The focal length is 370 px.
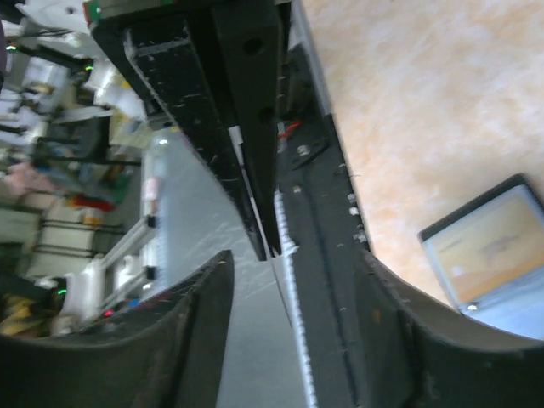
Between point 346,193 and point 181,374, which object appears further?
point 346,193

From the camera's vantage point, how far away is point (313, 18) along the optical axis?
1.837ft

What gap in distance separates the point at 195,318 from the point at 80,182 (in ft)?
12.504

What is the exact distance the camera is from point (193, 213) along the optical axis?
28.23 inches

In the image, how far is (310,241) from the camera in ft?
1.496

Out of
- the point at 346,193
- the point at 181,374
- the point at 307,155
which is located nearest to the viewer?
the point at 181,374

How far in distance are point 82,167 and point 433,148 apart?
362.9 centimetres

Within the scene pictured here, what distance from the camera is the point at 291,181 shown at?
50.7 centimetres

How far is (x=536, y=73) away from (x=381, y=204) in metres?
0.183

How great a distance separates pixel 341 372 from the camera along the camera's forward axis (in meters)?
0.381

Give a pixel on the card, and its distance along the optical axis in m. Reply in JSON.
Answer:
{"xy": [281, 293], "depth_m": 0.480}

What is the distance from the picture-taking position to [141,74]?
12.7cm

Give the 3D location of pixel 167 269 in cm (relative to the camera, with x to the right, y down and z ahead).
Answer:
(-20.8, 13.0, 75.5)

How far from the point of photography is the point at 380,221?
1.272 ft

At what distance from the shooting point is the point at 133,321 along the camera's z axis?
0.263ft

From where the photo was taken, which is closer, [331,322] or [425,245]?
[425,245]

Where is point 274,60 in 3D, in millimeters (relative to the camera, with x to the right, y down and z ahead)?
(1, -52, 134)

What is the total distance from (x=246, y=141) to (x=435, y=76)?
29.7 cm
